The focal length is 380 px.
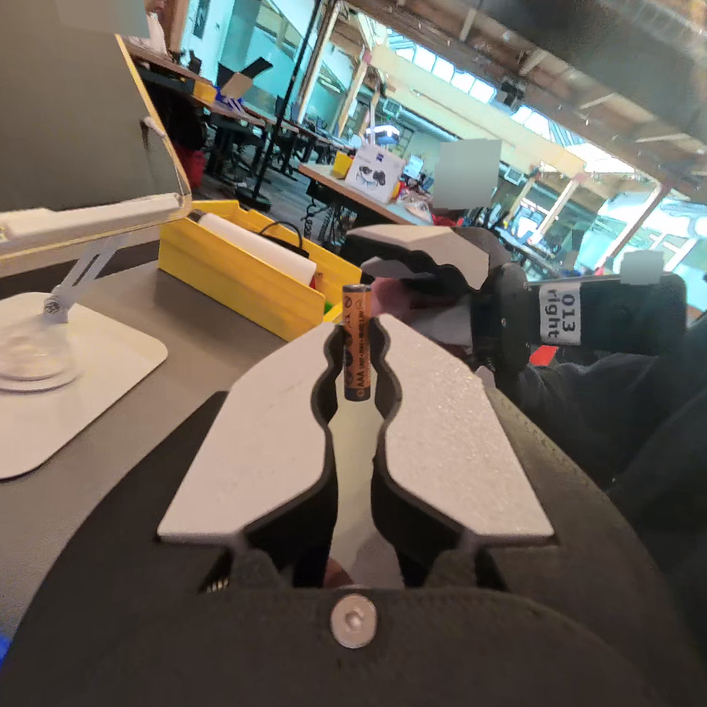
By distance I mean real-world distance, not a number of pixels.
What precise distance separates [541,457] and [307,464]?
0.046 meters

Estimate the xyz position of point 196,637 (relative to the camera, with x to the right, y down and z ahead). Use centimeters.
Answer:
(-1.9, 3.5, 4.8)

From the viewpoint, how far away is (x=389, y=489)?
7.0 centimetres

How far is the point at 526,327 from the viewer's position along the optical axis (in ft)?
0.860

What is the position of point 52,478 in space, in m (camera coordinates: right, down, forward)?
(-0.225, 0.093, 0.290)

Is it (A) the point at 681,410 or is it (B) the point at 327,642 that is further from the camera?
(A) the point at 681,410

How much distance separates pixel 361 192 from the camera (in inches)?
75.09

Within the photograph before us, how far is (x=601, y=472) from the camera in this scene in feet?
1.276

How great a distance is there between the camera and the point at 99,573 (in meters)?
0.058

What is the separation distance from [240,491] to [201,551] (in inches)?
0.44

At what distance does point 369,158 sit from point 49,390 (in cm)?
195.8

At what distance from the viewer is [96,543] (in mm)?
62

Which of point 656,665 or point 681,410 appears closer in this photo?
point 656,665

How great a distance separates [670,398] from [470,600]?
43.0cm

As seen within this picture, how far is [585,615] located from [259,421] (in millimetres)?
65

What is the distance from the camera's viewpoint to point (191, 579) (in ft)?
0.188

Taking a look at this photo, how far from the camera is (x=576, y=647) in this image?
4.6 cm

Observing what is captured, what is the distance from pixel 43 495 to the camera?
277 millimetres

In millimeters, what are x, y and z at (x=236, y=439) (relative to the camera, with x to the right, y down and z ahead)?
(-24, 18, 80)

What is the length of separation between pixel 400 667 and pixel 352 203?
6.665 ft
